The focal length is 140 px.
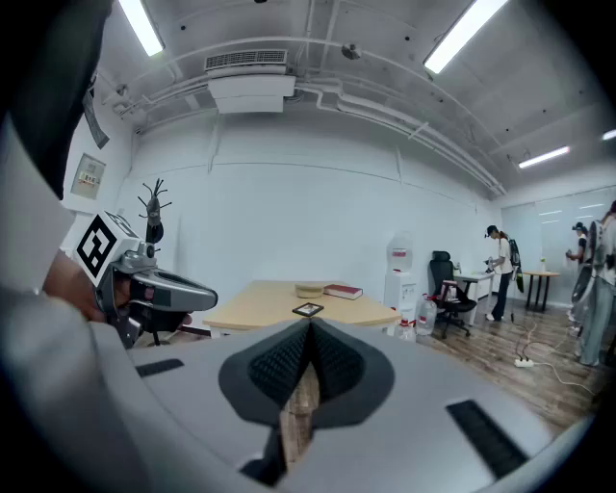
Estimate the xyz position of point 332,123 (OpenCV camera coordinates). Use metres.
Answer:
(0.346, -1.876, 1.805)

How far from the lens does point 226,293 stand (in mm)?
1518

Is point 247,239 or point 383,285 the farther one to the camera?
point 383,285

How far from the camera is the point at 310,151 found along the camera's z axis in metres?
1.731

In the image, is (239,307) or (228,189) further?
(228,189)

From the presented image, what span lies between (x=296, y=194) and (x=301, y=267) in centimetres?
86.0

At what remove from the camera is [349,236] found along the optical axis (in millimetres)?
1764

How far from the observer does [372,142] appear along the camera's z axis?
189.6 centimetres

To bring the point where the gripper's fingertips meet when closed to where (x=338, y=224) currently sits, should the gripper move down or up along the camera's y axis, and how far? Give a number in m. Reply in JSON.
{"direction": "up", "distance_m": 0.325}

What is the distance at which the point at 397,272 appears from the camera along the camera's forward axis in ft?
5.409

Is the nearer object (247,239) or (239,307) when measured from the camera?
(239,307)

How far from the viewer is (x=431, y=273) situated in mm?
1968

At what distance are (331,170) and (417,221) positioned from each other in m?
1.533

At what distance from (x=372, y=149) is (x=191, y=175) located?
261.7cm

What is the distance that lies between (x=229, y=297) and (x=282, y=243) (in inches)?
35.17

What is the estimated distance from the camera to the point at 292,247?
1.652m

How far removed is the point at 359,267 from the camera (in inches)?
69.74

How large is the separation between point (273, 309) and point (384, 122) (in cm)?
250.5

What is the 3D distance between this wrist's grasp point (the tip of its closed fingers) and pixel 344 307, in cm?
84.7

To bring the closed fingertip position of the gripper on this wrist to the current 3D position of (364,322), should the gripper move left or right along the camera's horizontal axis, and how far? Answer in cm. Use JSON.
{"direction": "right", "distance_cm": 28.0}

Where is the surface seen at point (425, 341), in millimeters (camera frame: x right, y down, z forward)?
(1526, 1241, 1403)

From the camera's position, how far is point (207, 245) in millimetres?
1499

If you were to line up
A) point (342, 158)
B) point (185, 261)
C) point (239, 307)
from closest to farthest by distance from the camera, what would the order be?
point (239, 307) → point (185, 261) → point (342, 158)

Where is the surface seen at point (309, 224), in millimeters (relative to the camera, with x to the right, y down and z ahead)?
(-4, -261, 1691)

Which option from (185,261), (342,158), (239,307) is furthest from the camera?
(342,158)

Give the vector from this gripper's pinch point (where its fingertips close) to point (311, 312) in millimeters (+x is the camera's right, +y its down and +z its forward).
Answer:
(16, 302, 642)

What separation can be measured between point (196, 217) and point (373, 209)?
2265 millimetres
